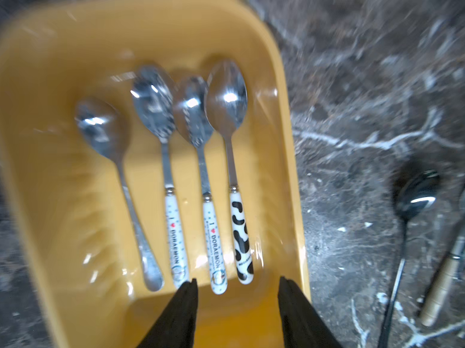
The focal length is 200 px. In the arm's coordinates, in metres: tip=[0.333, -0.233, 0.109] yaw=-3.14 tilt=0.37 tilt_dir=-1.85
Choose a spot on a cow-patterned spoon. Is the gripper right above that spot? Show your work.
Cow-patterned spoon: pixel (241, 236)
Going straight down, the gripper lands at: (224, 219)
Gap right in the image ≈ 0.015 m
Gap up in the image ≈ -0.012 m
Image right, in the arm's axes = (cos(yaw), sin(yaw)) = (cos(-3.14), sin(-3.14)) = (-1.000, -0.002)
Image up, in the arm's axes = (-sin(yaw), cos(yaw)) = (0.002, -1.000)
Move = gap right × image right + gap up × image up = 0.015 × (-1.000, -0.002) + (-0.012) × (0.002, -1.000) = (-0.015, 0.012) m
Goal = tip + move = (0.333, -0.233) + (-0.015, 0.012) = (0.318, -0.221) m
Distance to move = √((-0.015)² + 0.012²) = 0.019 m
Lined up (within 0.02 m)? 0.019 < 0.02, so yes
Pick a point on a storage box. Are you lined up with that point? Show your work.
Storage box: pixel (61, 186)
Going straight down, the gripper lands at: (224, 219)
Gap right in the image ≈ -0.117 m
Gap up in the image ≈ 0.037 m
Image right, in the arm's axes = (cos(yaw), sin(yaw)) = (cos(-3.14), sin(-3.14)) = (-1.000, -0.002)
Image up, in the arm's axes = (-sin(yaw), cos(yaw)) = (0.002, -1.000)
Move = gap right × image right + gap up × image up = -0.117 × (-1.000, -0.002) + 0.037 × (0.002, -1.000) = (0.117, -0.037) m
Goal = tip + move = (0.333, -0.233) + (0.117, -0.037) = (0.450, -0.270) m
Distance to move = √(0.117² + (-0.037)²) = 0.123 m
Lined up (within 0.02 m)? 0.123 ≥ 0.02, so no
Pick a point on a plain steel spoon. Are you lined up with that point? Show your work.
Plain steel spoon: pixel (130, 202)
Going straight down, the gripper lands at: (224, 219)
Gap right in the image ≈ -0.082 m
Gap up in the image ≈ 0.018 m
Image right, in the arm's axes = (cos(yaw), sin(yaw)) = (cos(-3.14), sin(-3.14)) = (-1.000, -0.002)
Image up, in the arm's axes = (-sin(yaw), cos(yaw)) = (0.002, -1.000)
Move = gap right × image right + gap up × image up = -0.082 × (-1.000, -0.002) + 0.018 × (0.002, -1.000) = (0.082, -0.018) m
Goal = tip + move = (0.333, -0.233) + (0.082, -0.018) = (0.415, -0.251) m
Distance to move = √(0.082² + (-0.018)²) = 0.084 m
Lined up (within 0.02 m)? 0.084 ≥ 0.02, so no
